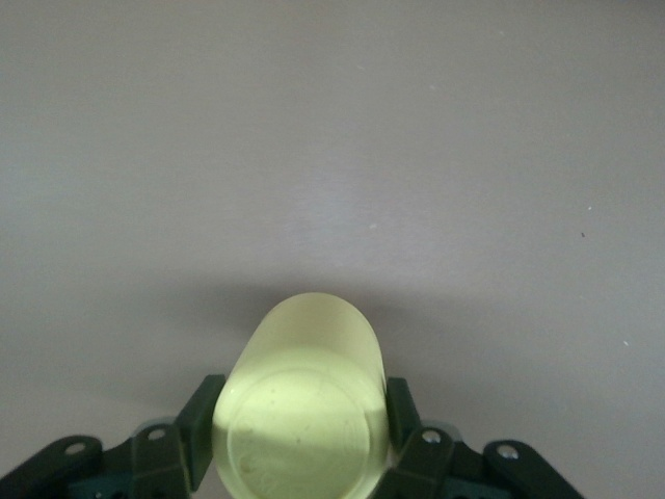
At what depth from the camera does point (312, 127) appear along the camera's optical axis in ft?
0.820

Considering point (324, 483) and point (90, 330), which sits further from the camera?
point (90, 330)

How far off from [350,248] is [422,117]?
93mm

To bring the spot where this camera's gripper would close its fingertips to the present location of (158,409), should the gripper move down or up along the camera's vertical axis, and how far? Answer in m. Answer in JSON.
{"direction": "down", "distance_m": 0.036}

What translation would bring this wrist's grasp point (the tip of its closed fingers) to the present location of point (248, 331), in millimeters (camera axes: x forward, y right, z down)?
(81, -42, -11)

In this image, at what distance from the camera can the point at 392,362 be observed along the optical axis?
24.2 centimetres

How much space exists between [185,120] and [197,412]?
0.618ft

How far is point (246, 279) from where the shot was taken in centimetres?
24.6

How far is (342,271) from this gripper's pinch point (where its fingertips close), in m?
0.095

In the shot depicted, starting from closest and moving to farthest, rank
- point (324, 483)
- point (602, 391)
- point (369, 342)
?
point (324, 483)
point (369, 342)
point (602, 391)

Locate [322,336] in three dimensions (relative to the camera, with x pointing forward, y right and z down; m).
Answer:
(0.145, -0.005, 0.031)

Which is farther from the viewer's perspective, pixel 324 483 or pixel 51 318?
pixel 51 318

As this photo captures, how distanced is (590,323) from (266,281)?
0.199 m

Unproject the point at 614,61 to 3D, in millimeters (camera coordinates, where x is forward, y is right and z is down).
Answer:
(250, 176, -119)

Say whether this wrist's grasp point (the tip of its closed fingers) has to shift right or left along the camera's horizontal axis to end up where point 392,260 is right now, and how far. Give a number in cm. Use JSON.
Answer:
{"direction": "right", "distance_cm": 4.6}

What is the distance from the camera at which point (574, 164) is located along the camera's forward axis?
0.811 feet

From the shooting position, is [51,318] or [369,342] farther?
[51,318]

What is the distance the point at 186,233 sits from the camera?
9.75 inches

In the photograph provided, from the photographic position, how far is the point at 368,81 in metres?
0.251

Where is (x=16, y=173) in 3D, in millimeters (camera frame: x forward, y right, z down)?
(250, -201, -49)

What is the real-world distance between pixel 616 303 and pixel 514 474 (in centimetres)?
19.5

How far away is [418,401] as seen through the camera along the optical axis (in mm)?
241

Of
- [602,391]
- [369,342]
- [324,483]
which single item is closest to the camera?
[324,483]

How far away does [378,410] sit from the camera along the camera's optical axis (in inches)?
5.08

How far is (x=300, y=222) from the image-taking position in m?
0.247

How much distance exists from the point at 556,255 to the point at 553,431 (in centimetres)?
10.6

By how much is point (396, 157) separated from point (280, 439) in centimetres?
17.9
